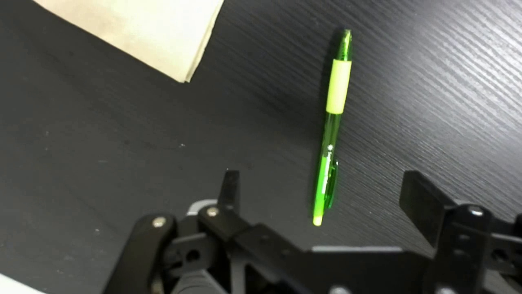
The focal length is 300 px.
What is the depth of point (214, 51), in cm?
18.5
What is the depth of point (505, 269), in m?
0.114
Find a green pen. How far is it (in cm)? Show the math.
Pixel: (332, 127)
Opposite edges: (319, 226), (346, 30)
Apparent span = √((346 − 319)² + (226 − 30)²) = 198 px
True span ≈ 13.8 cm
Distance from the camera = focal length × true span ÷ apparent span = 300 × 13.8 ÷ 198 = 20.9 cm
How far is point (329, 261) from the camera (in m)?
0.084
